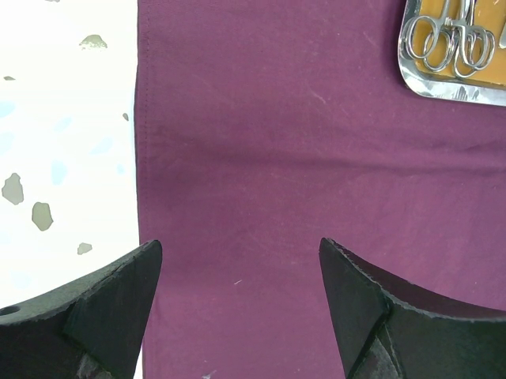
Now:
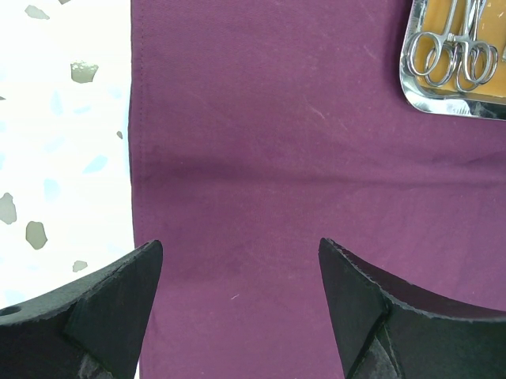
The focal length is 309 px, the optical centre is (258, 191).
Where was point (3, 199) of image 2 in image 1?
[10, 179]
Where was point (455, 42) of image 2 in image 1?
[453, 26]
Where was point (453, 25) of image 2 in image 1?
[450, 10]
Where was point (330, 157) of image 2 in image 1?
[331, 142]
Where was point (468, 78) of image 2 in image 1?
[466, 62]
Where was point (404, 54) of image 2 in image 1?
[402, 39]
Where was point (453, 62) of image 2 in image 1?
[451, 47]
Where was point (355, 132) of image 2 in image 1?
[356, 117]
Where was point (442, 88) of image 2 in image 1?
[440, 74]
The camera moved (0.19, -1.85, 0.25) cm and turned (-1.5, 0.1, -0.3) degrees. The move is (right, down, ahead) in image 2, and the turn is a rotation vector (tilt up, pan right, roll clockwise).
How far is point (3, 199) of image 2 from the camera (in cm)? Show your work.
Match in image 1: (10, 179)
Lens distortion: small
With the camera's turn undone = (10, 179) rotated by (1.5, -0.1, 0.3) degrees = (9, 170)
Parallax in y = 170 - 199 = -29 px
Pixels from centre = 170 - 191 = -21 px
Depth = (focal length * move down - pixels from centre * move ahead) / parallax = (309 * (-1.85) - (-21) * 0.25) / (-29) = (-571.65 - (-5.25)) / (-29) = -566.4 / (-29) = 19.5 cm
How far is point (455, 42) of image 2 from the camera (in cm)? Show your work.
Match in image 1: (453, 26)
Lens distortion: small
With the camera's turn undone = (453, 26) rotated by (1.5, -0.1, 0.3) degrees = (456, 17)
Parallax in y = 17 - 42 = -25 px
Pixels from centre = 17 - 191 = -174 px
Depth = (focal length * move down - pixels from centre * move ahead) / parallax = (309 * (-1.85) - (-174) * 0.25) / (-25) = (-571.65 - (-43.5)) / (-25) = -528.15 / (-25) = 21.1 cm
